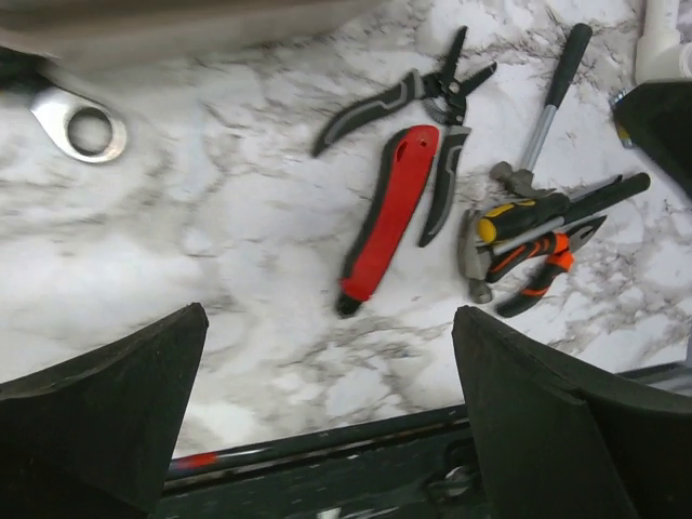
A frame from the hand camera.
Find the distance between pixel (88, 87) and pixel (309, 395). In cm, please. Answer: 25.8 cm
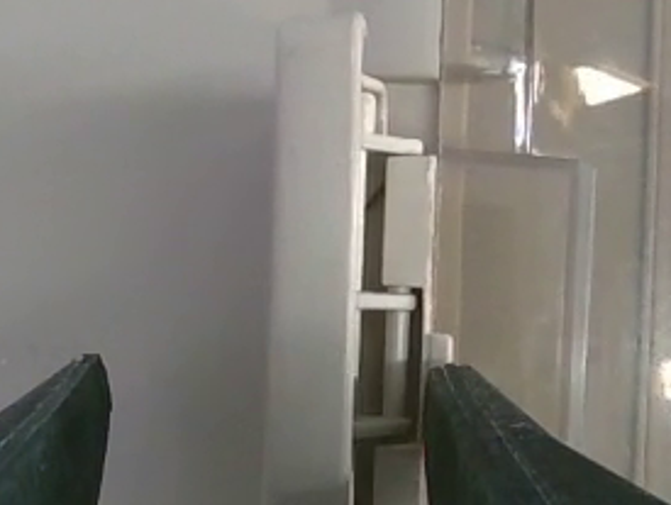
Find the distance between pixel (667, 242) and pixel (18, 213). In cm, please. Answer: 11.9 cm
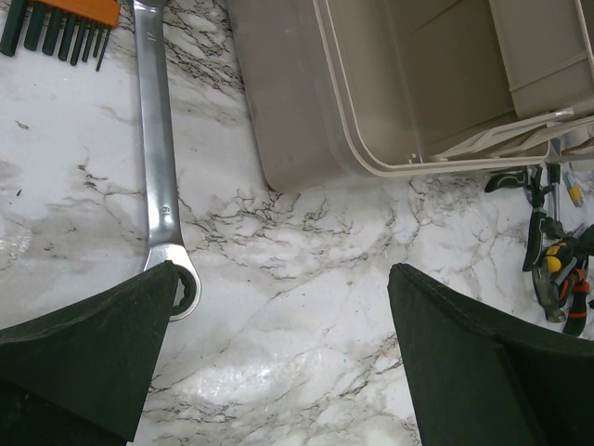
Find the distance between pixel (38, 154) and pixel (514, 250). In cm, please. Answer: 48.7 cm
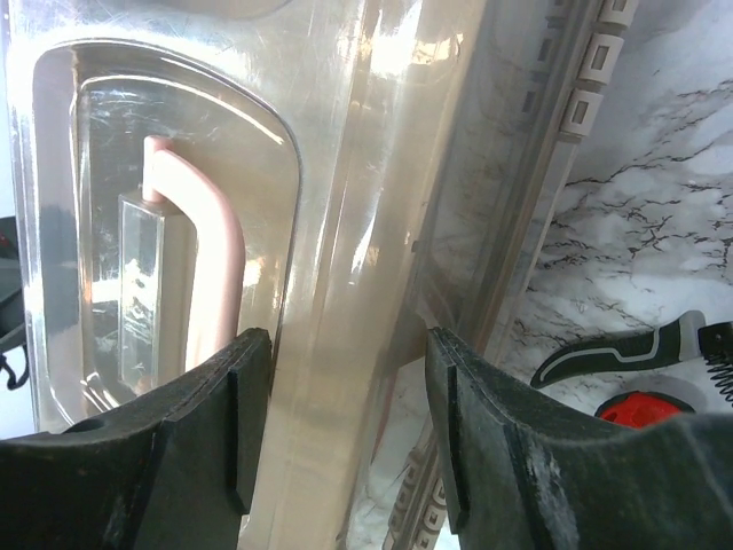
Find the distance between pixel (150, 283) and pixel (146, 169). In cm, please. Answer: 4.2 cm
